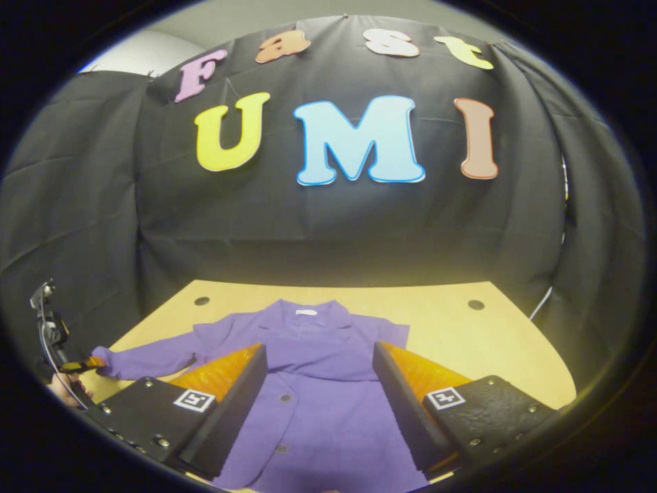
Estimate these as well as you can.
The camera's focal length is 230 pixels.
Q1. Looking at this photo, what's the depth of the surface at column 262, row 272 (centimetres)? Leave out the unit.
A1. 69.6

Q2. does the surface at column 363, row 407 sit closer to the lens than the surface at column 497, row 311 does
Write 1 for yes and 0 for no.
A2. 1

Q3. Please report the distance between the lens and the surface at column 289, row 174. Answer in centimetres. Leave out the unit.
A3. 59.2

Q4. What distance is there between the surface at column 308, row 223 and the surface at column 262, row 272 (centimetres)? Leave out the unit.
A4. 24.7

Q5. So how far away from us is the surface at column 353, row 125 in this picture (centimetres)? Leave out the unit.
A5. 51.9

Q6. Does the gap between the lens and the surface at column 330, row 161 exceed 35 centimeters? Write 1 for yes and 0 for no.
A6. 1

